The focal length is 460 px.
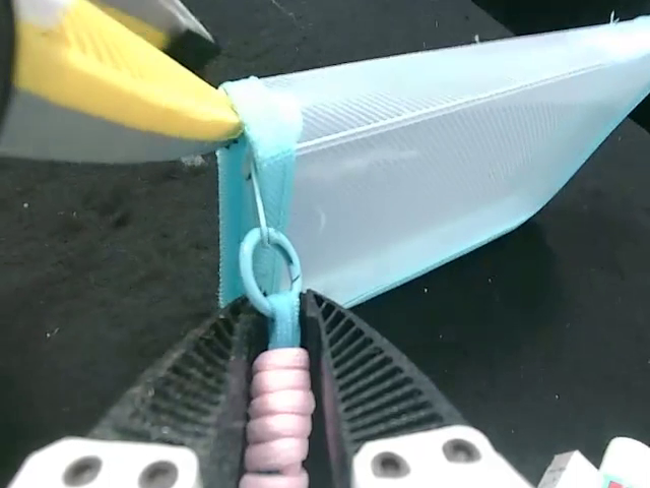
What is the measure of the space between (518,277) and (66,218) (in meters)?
0.233

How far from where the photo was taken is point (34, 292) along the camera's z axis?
0.192m

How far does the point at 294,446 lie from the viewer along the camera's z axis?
0.097 meters

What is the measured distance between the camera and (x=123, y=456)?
0.071 m

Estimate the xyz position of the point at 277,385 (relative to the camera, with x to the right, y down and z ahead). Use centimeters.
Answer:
(-1.3, 3.2, 10.4)

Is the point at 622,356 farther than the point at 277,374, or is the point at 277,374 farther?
the point at 622,356

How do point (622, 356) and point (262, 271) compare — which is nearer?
point (262, 271)

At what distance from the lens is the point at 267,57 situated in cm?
31.5

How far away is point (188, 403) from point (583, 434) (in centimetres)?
20.3

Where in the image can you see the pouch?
(437, 164)

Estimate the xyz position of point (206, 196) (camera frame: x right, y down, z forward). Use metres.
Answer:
(-0.066, -0.025, 0.238)

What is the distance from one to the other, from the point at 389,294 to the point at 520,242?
95mm

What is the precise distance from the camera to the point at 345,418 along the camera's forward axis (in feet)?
0.278

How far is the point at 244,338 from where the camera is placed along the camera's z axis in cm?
10.6

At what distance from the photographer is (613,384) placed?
23.4 centimetres

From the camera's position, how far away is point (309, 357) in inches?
4.52

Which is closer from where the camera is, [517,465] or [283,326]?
[283,326]

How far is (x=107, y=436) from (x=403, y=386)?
0.053 m
